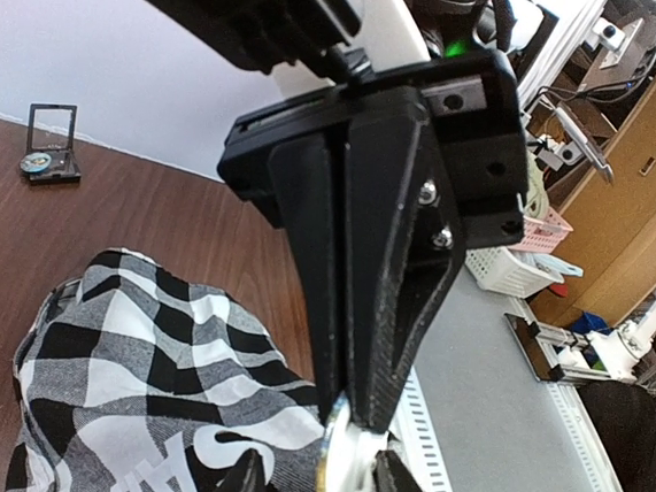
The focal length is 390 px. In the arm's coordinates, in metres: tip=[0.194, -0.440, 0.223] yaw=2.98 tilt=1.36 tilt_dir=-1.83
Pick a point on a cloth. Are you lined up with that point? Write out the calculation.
Cloth: pixel (130, 398)
Spot straight below the gripper: (319, 468)
Error right in the image ≈ -0.070 m
Error up in the image ≈ 0.087 m
Image right, in the arm's axes = (cos(yaw), sin(yaw)) = (cos(2.98), sin(2.98)) = (-0.987, 0.161)
Image up, in the arm's axes = (-sin(yaw), cos(yaw)) = (-0.161, -0.987)
Move = error right · image right + error up · image up = -0.070 · (-0.987, 0.161) + 0.087 · (-0.161, -0.987) = (0.055, -0.097) m
Goal = tip + move = (0.194, -0.440) + (0.055, -0.097) = (0.249, -0.537) m
Distance to move = √(0.055² + (-0.097)²) = 0.112 m
Lined up (within 0.02 m)? 0.112 ≥ 0.02, so no
